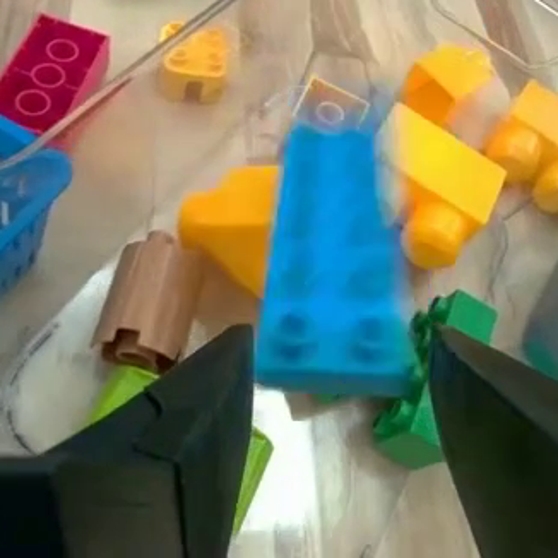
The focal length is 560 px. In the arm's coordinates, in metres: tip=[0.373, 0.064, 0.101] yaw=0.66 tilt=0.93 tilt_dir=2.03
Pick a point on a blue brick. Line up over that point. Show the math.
Blue brick: pixel (334, 351)
Going straight down, the gripper lands at: (327, 367)
Gap right in the picture ≈ 0.002 m
Gap up in the picture ≈ 0.004 m
Picture right, in the arm's axes = (cos(yaw), sin(yaw)) = (cos(0.66), sin(0.66)) = (0.790, 0.613)
Picture up, in the arm's axes = (-sin(yaw), cos(yaw)) = (-0.613, 0.790)
Move = gap right · picture right + gap up · picture up = 0.002 · (0.790, 0.613) + 0.004 · (-0.613, 0.790) = (-0.001, 0.004) m
New position = tip + move = (0.373, 0.064) + (-0.001, 0.004) = (0.372, 0.068) m
Length of the move = √((-0.001)² + 0.004²) = 0.004 m
Lined up before moving (within 0.02 m)? 0.004 < 0.02, so yes
